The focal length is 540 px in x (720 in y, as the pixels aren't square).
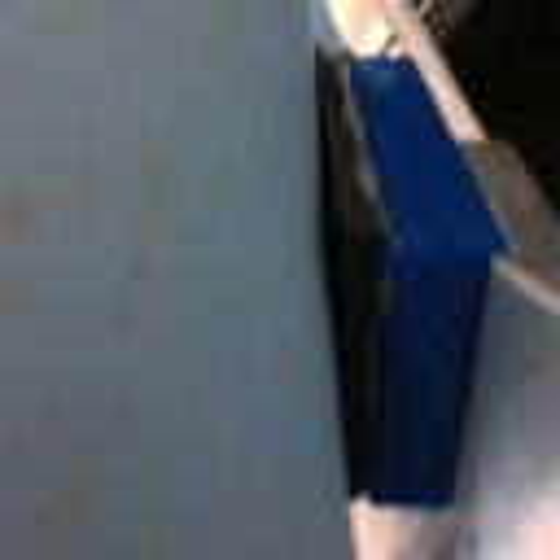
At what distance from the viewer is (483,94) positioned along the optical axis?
64.1 cm

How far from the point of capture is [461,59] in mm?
624

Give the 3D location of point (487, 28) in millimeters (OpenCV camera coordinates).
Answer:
(233, -211, 615)

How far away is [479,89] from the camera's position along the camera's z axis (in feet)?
2.095

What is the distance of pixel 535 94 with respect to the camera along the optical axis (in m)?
0.648

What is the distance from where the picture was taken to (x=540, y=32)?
62.4 centimetres

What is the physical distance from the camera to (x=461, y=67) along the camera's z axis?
0.628 metres

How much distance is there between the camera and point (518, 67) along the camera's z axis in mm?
635

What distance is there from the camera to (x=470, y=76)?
63.2cm

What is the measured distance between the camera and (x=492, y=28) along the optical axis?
0.616 metres
